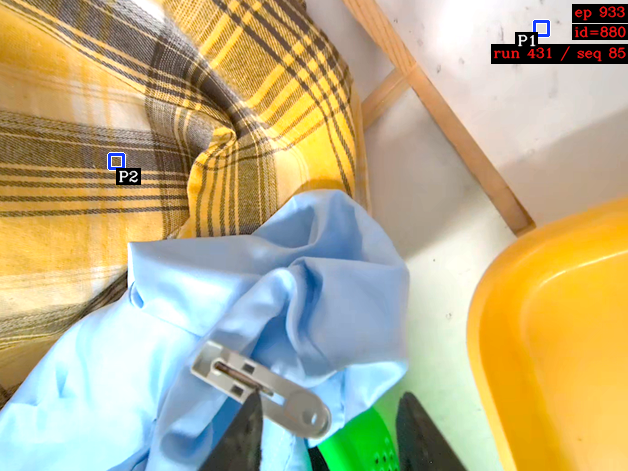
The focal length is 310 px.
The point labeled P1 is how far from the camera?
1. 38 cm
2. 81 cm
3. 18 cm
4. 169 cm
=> 3
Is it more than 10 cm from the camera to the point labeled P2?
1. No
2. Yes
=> 2
